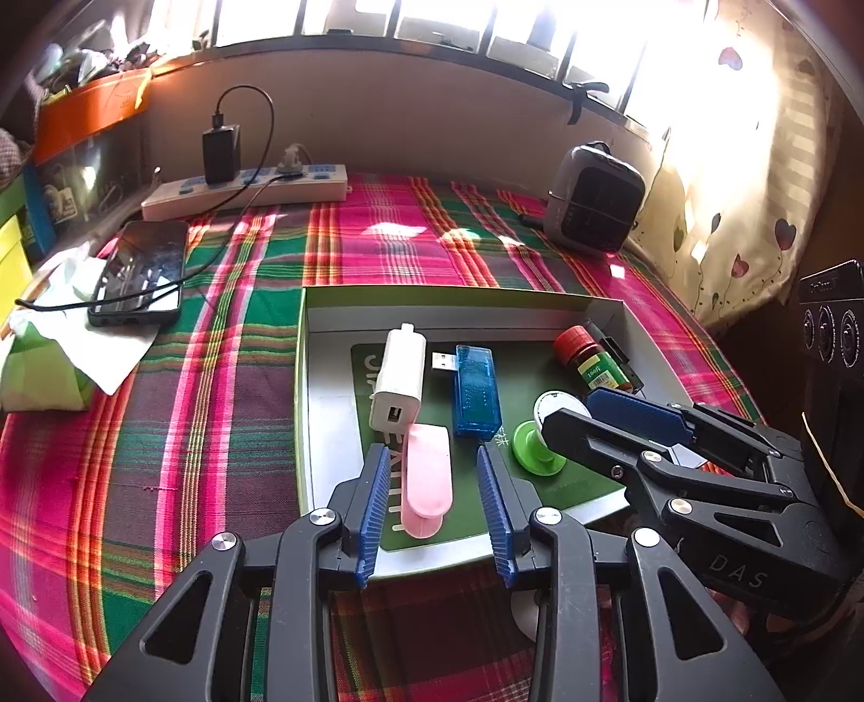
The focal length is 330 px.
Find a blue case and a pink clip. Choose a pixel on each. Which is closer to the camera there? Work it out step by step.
Blue case: at (475, 403), depth ~ 16.7 cm
Pink clip: at (427, 481), depth ~ 12.5 cm
Comparison: 12.5 < 16.7
Closer to the camera: pink clip
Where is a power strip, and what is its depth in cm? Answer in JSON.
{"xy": [322, 181], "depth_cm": 31.2}
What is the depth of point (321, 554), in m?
0.068
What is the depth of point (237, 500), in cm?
12.4
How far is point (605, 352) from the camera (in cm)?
19.4
